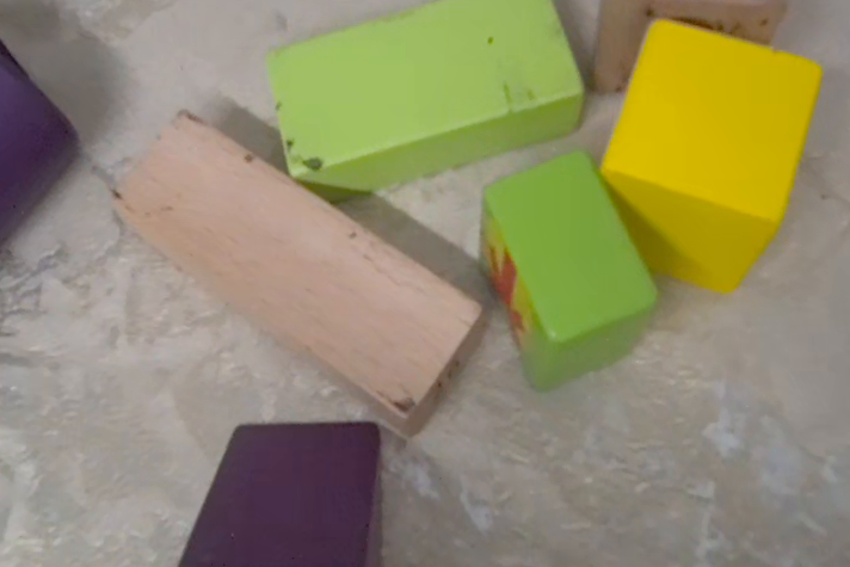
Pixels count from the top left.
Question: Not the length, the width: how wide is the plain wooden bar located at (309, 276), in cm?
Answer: I'd put it at 2.5 cm.

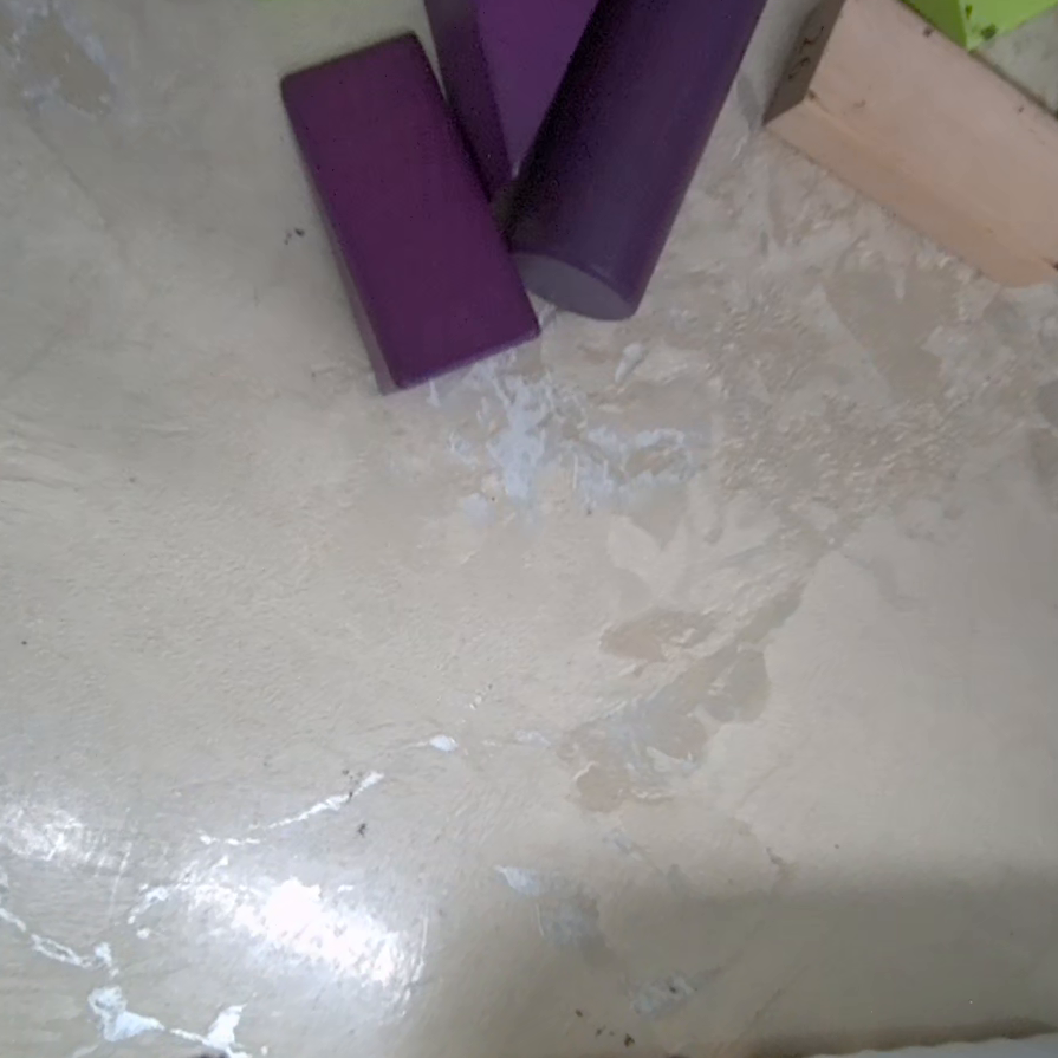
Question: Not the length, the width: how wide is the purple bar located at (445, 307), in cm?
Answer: I'd put it at 2.8 cm.

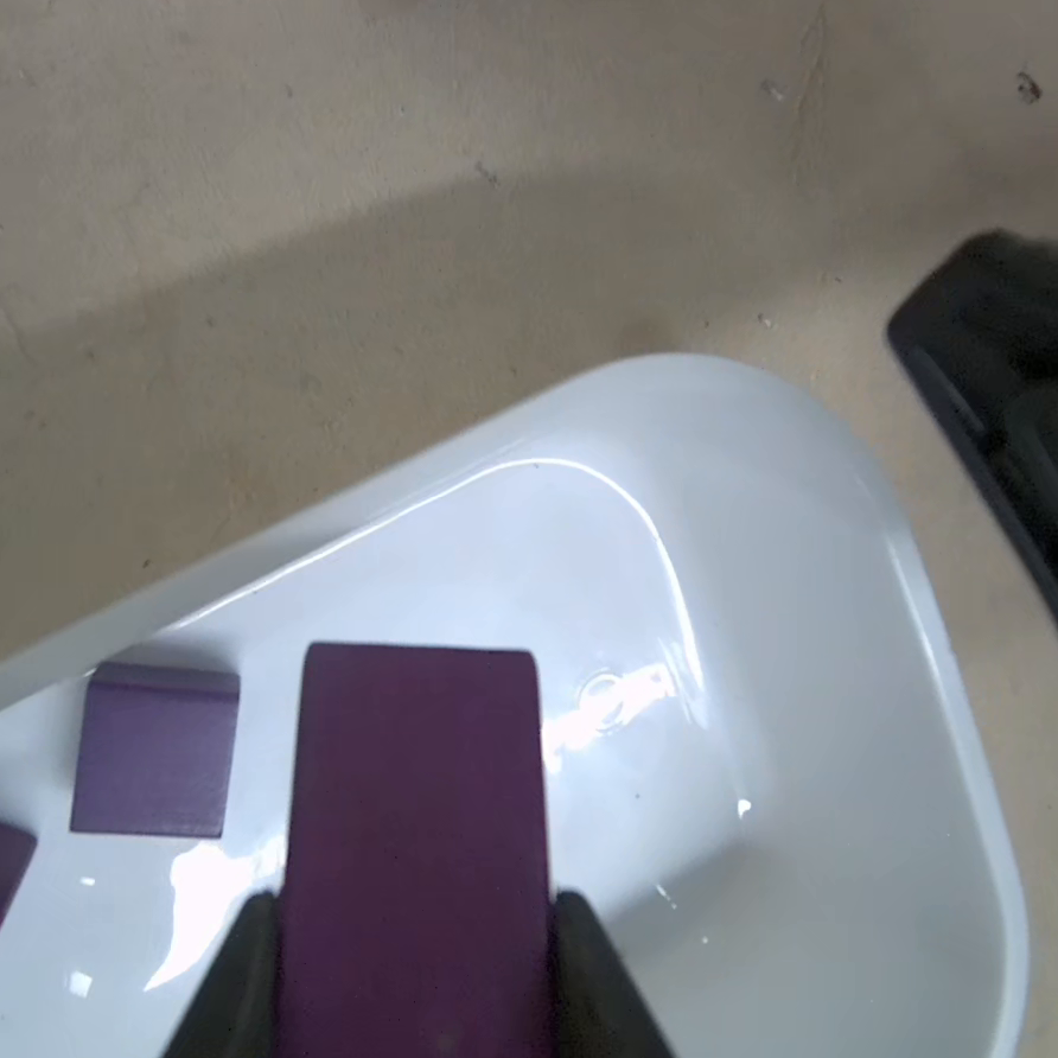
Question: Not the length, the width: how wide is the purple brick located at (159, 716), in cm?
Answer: I'd put it at 3.0 cm.

